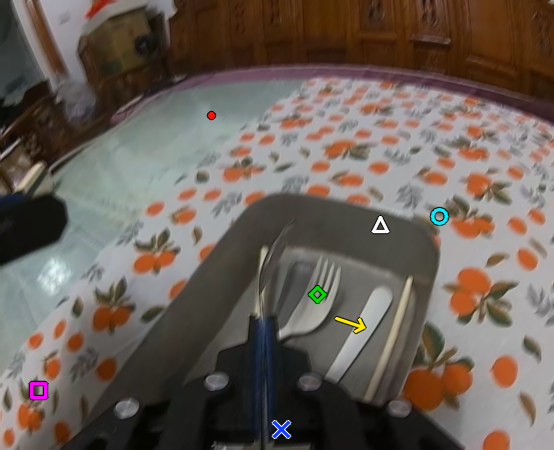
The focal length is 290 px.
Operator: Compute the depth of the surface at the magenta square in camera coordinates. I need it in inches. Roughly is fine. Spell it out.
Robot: six inches
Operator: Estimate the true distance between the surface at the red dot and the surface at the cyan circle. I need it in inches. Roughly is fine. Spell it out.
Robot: eighteen inches
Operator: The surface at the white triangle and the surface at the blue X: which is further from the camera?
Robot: the surface at the white triangle
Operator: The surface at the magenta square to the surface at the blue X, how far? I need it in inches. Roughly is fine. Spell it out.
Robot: ten inches
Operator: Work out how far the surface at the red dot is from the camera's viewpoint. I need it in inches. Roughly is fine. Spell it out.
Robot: twenty-one inches
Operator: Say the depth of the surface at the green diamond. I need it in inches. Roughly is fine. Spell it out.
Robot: seven inches
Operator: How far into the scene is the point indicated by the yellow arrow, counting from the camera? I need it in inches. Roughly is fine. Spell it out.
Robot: six inches
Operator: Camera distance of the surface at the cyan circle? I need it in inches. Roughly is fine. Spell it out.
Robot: nine inches
